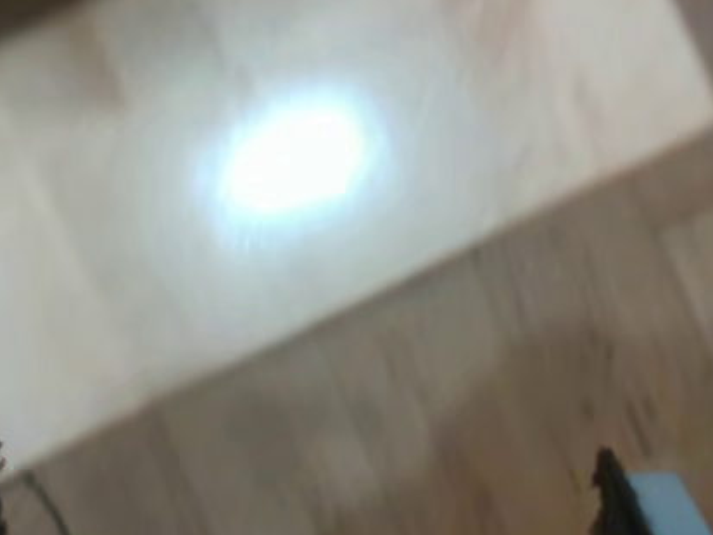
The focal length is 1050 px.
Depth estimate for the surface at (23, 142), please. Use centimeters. Estimated at 40 centimeters.
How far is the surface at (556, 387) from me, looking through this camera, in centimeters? 44 centimeters, roughly.
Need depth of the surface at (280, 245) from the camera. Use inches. About 16 inches.
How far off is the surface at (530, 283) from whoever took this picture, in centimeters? Somewhere near 43 centimeters.
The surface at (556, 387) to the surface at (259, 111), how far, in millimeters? Roughly 166 millimeters.
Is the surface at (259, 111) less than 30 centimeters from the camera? nope
